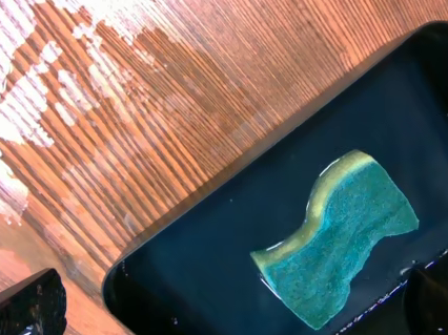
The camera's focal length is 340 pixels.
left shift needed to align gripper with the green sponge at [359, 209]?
no
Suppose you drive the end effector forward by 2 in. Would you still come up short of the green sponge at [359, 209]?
yes
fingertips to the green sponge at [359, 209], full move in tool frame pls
right 3.3 in, down 2.1 in, forward 4.7 in
